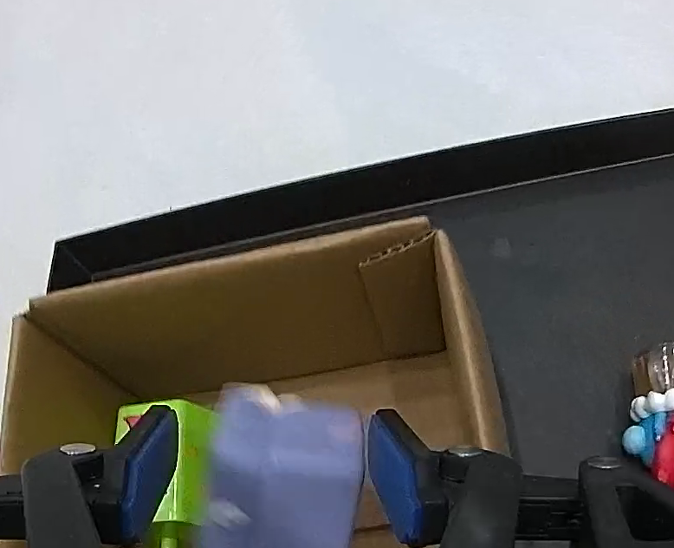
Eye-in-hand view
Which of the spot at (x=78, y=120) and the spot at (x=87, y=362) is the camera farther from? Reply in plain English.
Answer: Depth comparison of the spot at (x=78, y=120) and the spot at (x=87, y=362): the farther is the spot at (x=78, y=120).
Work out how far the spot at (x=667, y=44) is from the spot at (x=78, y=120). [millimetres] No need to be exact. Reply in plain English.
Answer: The distance from the spot at (x=667, y=44) to the spot at (x=78, y=120) is 367 mm.
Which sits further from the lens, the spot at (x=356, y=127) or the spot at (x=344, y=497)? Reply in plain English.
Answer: Between the spot at (x=344, y=497) and the spot at (x=356, y=127), the more distant from the lens is the spot at (x=356, y=127).
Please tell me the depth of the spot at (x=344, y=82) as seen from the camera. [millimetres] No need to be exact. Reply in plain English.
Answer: The image puts the spot at (x=344, y=82) at a depth of 354 mm.
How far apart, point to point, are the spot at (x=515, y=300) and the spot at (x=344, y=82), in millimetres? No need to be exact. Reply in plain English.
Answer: The distance from the spot at (x=515, y=300) to the spot at (x=344, y=82) is 164 mm.
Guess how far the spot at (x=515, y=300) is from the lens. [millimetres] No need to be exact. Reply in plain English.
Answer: The range from the camera to the spot at (x=515, y=300) is 263 mm.
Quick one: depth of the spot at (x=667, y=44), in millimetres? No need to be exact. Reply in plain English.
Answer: The spot at (x=667, y=44) appears at a camera distance of 316 mm.
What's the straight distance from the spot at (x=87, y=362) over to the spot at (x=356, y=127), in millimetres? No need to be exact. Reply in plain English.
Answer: Between the spot at (x=87, y=362) and the spot at (x=356, y=127), the distance is 187 mm.
